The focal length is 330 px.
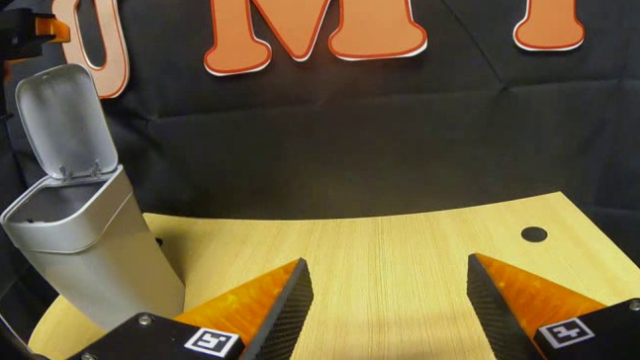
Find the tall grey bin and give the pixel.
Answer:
(89, 243)

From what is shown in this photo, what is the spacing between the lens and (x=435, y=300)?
1.545ft

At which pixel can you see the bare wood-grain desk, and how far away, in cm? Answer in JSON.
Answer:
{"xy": [386, 253], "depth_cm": 59.7}

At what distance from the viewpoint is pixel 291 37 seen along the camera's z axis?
1.479 ft

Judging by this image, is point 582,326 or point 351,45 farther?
point 351,45

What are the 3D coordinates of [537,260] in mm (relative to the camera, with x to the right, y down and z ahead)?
(385, 191, 473)

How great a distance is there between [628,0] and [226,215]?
104.9cm

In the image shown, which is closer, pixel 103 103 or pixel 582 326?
pixel 582 326

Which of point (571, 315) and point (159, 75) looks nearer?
point (571, 315)

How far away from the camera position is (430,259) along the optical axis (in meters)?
0.56

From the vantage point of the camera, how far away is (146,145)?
0.63m

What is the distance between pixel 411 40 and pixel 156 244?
1.905 ft

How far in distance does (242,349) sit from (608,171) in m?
0.86

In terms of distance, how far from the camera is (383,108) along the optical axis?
0.52m

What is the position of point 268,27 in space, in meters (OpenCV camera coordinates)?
(-0.090, -0.266, 0.444)

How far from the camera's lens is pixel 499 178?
59.6cm

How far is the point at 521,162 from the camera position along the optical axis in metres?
0.57

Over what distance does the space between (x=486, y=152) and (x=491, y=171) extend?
0.06m

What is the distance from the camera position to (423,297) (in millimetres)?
482
